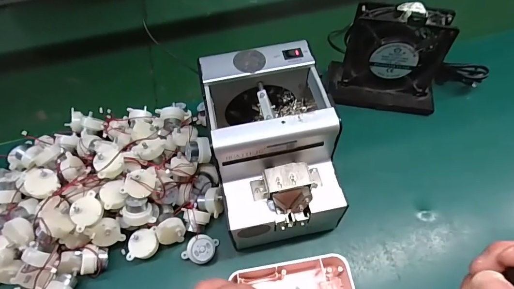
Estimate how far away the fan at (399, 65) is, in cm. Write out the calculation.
Edges: (335, 102), (454, 12)
Real size ≈ 21.2 cm
Size in pixels = √((454 − 335)² + (102 − 12)²) = 149 px
Focal length ≈ 330 px
Distance from the camera = focal length × real size ÷ size in pixels = 330 × 21.2 ÷ 149 = 47.0 cm
